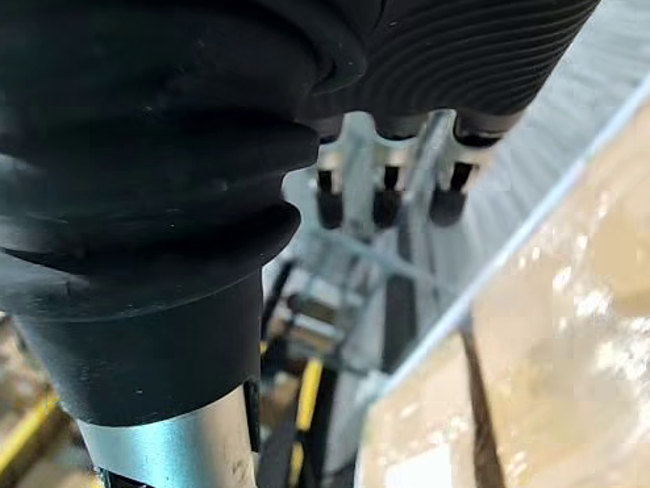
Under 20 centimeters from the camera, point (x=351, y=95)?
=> yes
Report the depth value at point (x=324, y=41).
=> 5.8 centimeters
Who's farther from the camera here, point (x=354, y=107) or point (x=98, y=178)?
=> point (x=354, y=107)
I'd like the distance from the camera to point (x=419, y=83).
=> 8.5 centimeters
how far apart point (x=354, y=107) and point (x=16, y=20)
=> 6.6 centimeters
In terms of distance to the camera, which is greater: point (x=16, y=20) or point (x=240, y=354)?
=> point (x=240, y=354)
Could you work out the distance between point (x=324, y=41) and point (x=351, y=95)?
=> 3.0 centimeters
